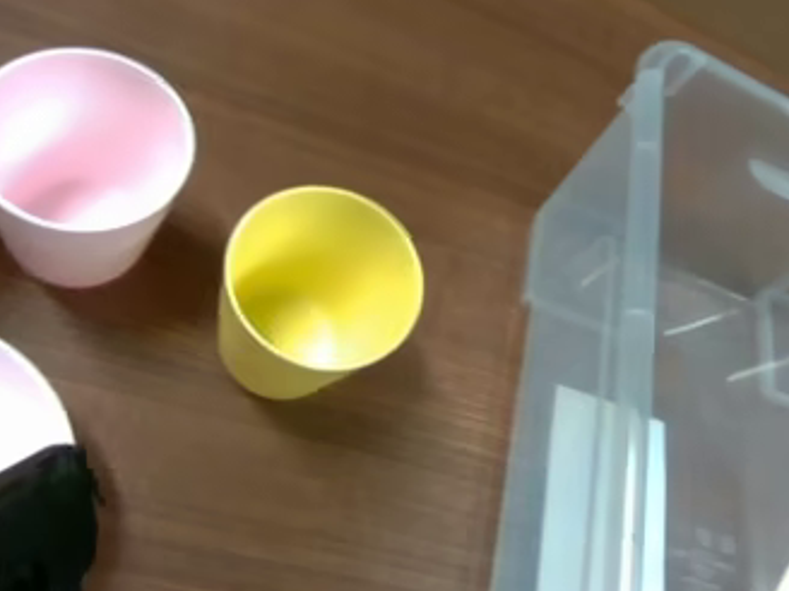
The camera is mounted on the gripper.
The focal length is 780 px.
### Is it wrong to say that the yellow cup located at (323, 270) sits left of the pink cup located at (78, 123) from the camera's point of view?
yes

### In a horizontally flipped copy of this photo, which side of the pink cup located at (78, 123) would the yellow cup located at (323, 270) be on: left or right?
left

